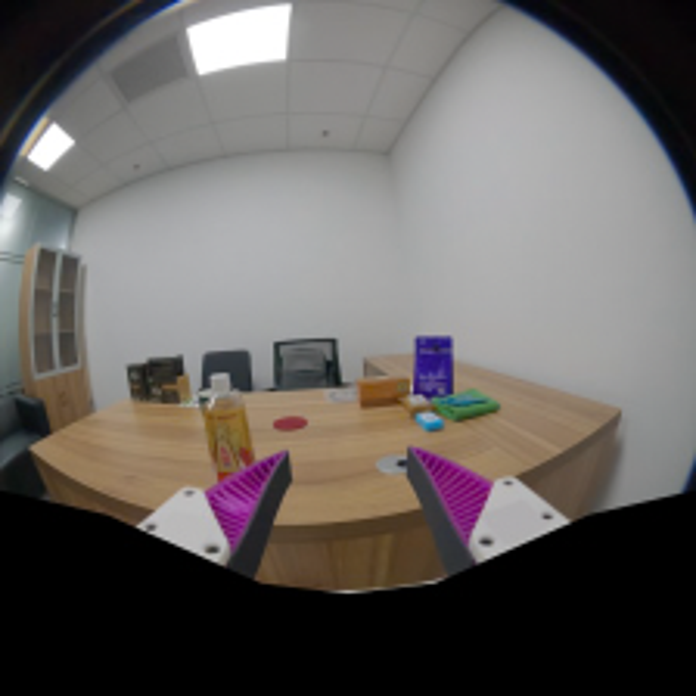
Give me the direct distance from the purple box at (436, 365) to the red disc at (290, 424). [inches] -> about 18.0 inches
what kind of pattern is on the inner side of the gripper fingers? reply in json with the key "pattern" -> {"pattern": "ridges"}
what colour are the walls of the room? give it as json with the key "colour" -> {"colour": "white"}
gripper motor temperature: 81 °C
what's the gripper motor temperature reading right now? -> the gripper motor is reading 81 °c.
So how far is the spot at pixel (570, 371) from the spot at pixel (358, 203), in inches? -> about 78.7 inches
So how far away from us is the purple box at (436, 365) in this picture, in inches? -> about 31.2 inches
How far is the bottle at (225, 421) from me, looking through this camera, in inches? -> about 13.5 inches
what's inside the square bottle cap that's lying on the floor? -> the bottle's cap is on the bottle
